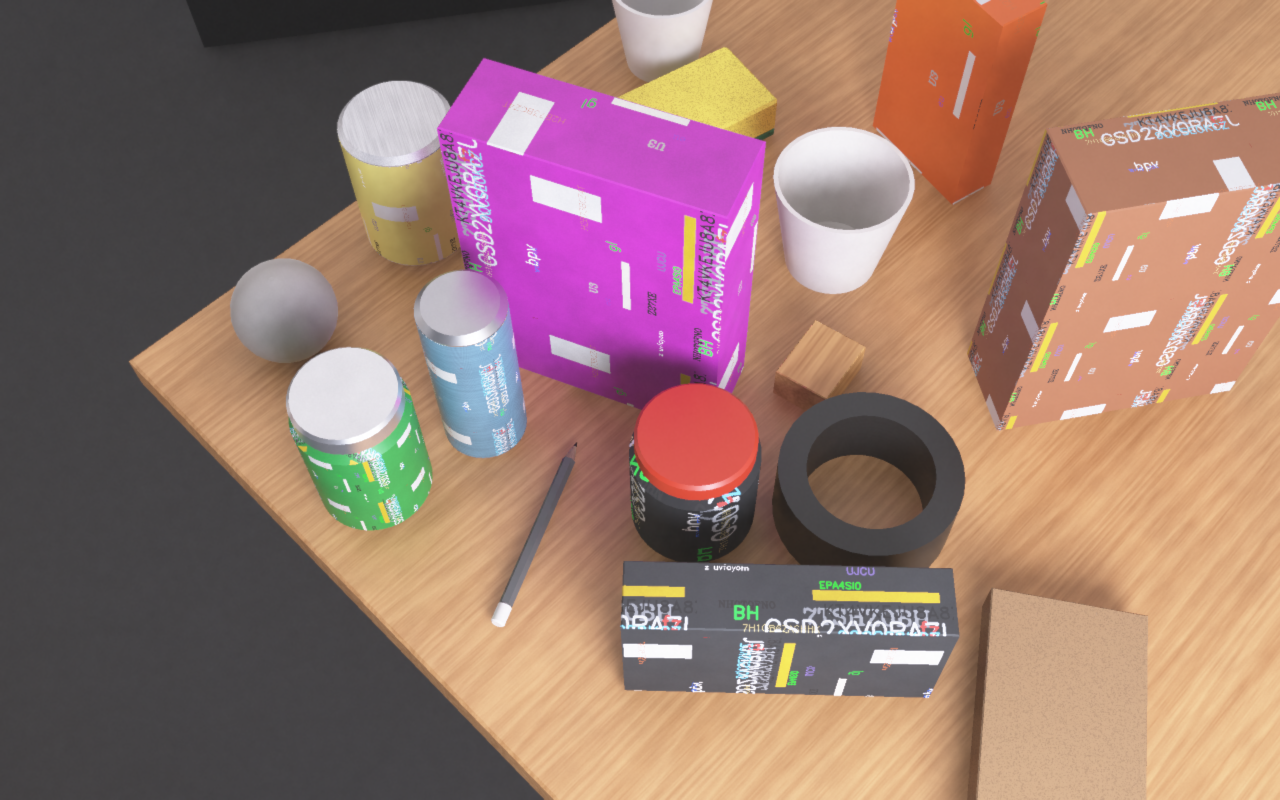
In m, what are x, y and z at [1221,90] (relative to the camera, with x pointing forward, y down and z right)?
(1.009, -0.233, 0.439)

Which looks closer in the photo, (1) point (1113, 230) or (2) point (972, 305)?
(1) point (1113, 230)

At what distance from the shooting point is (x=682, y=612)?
69.1 cm

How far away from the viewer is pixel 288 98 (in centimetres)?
204.2

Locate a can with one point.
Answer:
(400, 171)

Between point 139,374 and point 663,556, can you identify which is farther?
point 139,374

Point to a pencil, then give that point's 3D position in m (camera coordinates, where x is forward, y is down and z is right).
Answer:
(534, 539), at (0.809, 0.084, -0.064)

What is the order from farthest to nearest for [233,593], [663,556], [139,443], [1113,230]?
[139,443] > [233,593] > [663,556] > [1113,230]

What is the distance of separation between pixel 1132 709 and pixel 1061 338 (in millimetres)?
210

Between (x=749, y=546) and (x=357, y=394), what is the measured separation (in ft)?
0.825

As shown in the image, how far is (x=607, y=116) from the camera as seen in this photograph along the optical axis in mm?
710

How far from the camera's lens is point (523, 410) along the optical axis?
2.748ft

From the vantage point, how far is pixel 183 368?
2.912 feet

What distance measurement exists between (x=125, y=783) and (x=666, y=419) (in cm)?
103.2

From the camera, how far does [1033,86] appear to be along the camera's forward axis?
1014 millimetres

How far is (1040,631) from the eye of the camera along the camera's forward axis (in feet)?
2.470

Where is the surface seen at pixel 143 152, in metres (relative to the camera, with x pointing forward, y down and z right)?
(1.987, -0.368, -0.737)

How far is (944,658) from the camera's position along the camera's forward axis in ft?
2.327

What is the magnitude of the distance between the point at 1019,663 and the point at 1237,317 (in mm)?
245
